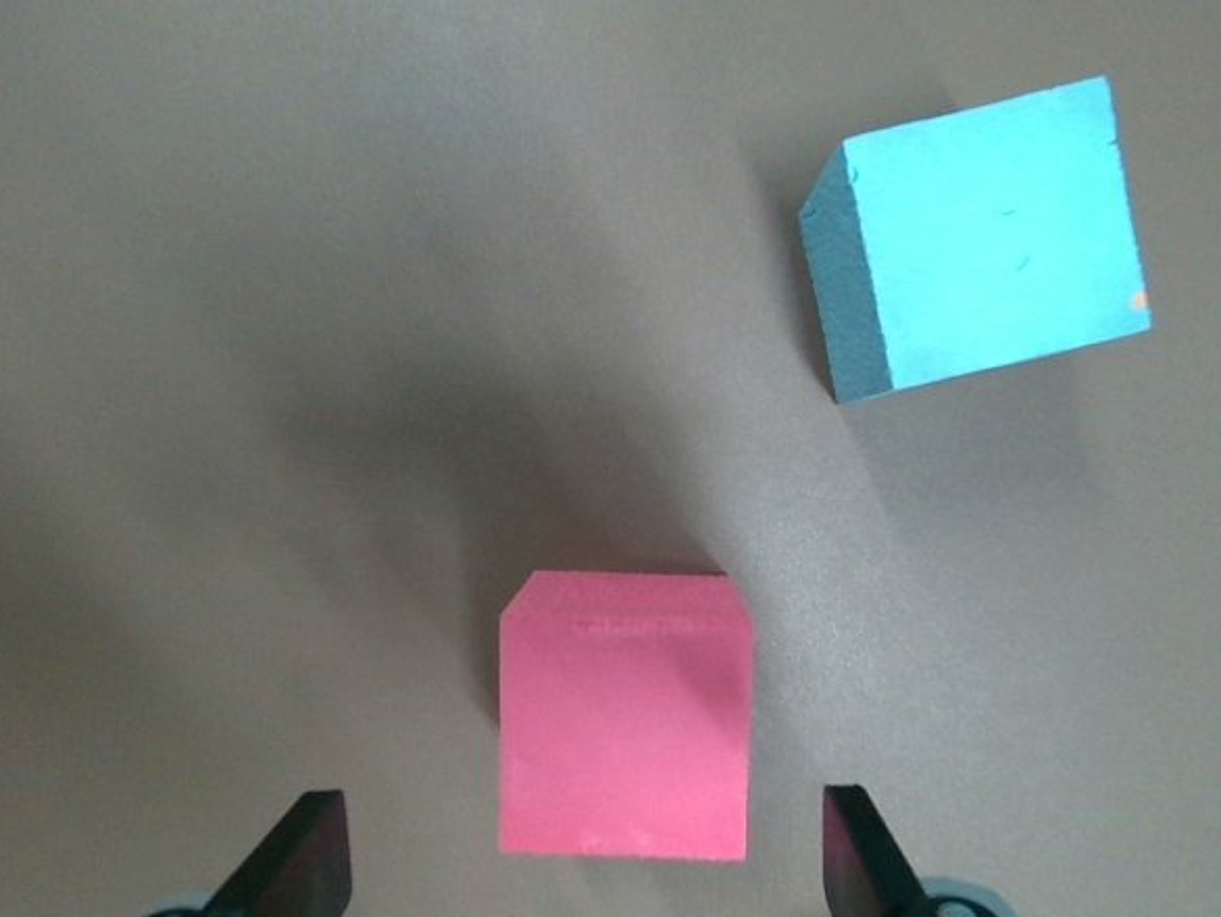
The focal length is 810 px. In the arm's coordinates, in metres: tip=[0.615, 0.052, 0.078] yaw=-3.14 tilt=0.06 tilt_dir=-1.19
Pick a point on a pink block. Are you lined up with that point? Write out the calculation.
Pink block: pixel (624, 665)
Spot straight below the gripper: (595, 751)
Gap right in the picture ≈ 0.007 m
Gap up in the picture ≈ 0.020 m
Picture right, in the arm's axes = (cos(yaw), sin(yaw)) = (cos(-3.14), sin(-3.14)) = (-1.000, -0.002)
Picture up, in the arm's axes = (-sin(yaw), cos(yaw)) = (0.002, -1.000)
Move = gap right · picture right + gap up · picture up = 0.007 · (-1.000, -0.002) + 0.020 · (0.002, -1.000) = (-0.007, -0.020) m
Goal = tip + move = (0.615, 0.052) + (-0.007, -0.020) = (0.608, 0.032) m
Distance to move = √((-0.007)² + (-0.020)²) = 0.021 m
Lined up (within 0.02 m)? 0.021 ≥ 0.02, so no
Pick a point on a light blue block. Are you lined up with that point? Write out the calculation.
Light blue block: pixel (972, 234)
Spot straight below the gripper: (595, 751)
Gap right in the picture ≈ 0.087 m
Gap up in the picture ≈ 0.119 m
Picture right, in the arm's axes = (cos(yaw), sin(yaw)) = (cos(-3.14), sin(-3.14)) = (-1.000, -0.002)
Picture up, in the arm's axes = (-sin(yaw), cos(yaw)) = (0.002, -1.000)
Move = gap right · picture right + gap up · picture up = 0.087 · (-1.000, -0.002) + 0.119 · (0.002, -1.000) = (-0.087, -0.119) m
Goal = tip + move = (0.615, 0.052) + (-0.087, -0.119) = (0.528, -0.067) m
Distance to move = √((-0.087)² + (-0.119)²) = 0.147 m
Lined up (within 0.02 m)? 0.147 ≥ 0.02, so no
